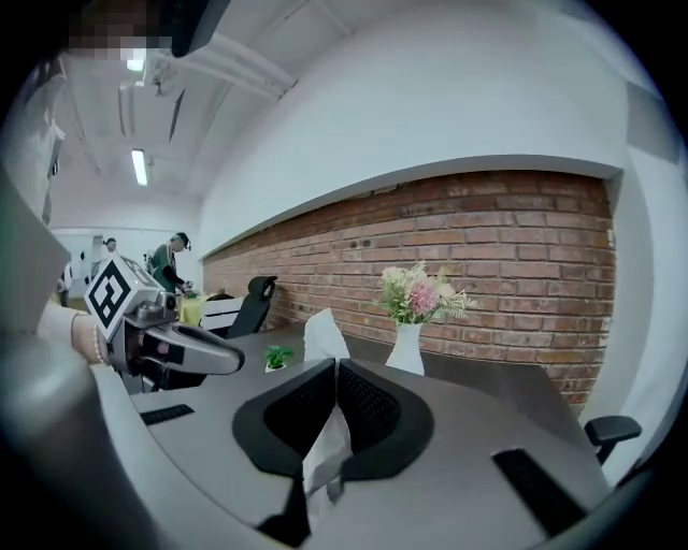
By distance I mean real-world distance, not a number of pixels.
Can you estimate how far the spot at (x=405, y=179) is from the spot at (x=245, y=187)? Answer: 1.443 meters
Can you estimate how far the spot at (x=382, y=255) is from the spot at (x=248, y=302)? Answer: 0.938 meters
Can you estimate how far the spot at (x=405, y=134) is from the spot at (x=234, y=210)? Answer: 1.649 meters
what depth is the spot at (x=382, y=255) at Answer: 0.687 meters
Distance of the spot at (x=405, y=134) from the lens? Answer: 0.460 meters
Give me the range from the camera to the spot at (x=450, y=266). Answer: 0.525 meters
